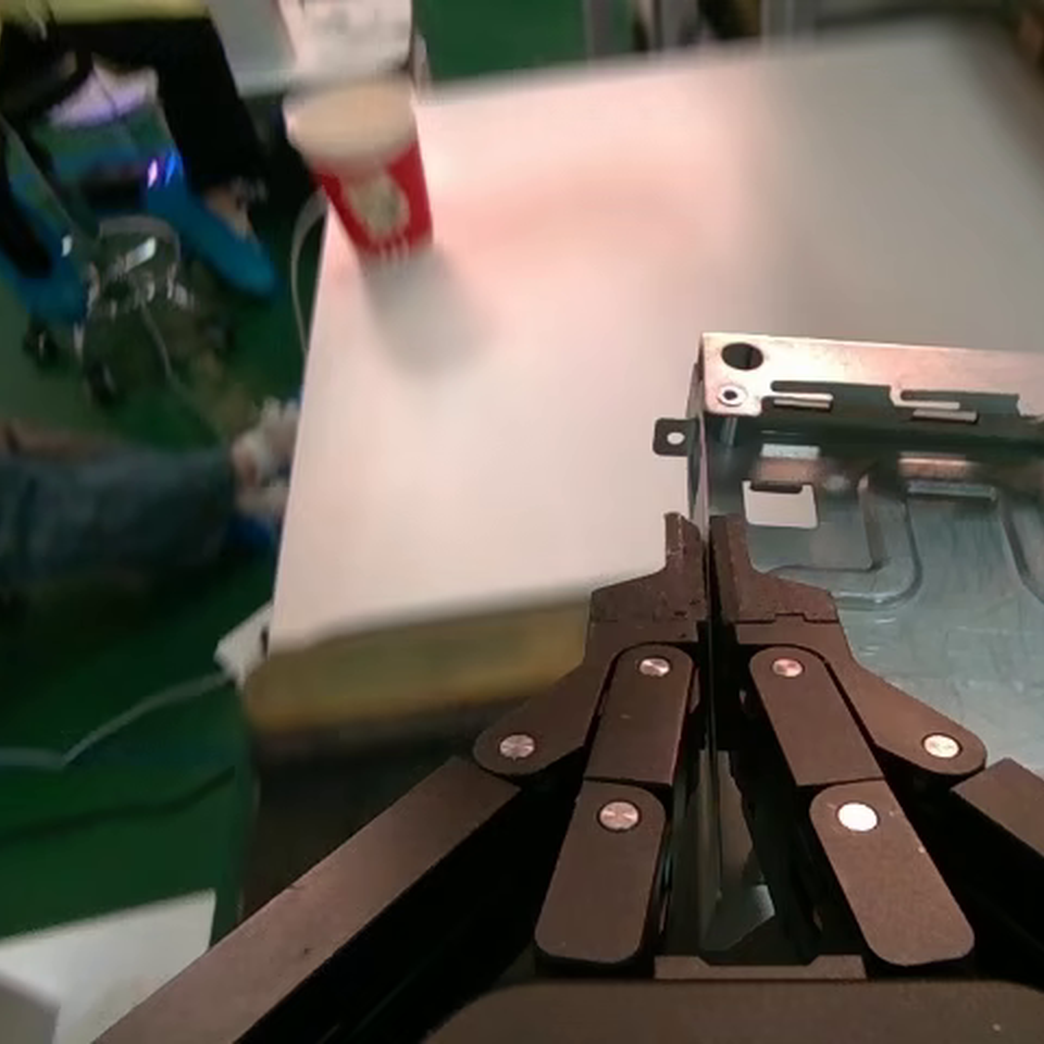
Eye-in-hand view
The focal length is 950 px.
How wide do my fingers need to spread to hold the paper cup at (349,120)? Approximately 6.2 cm
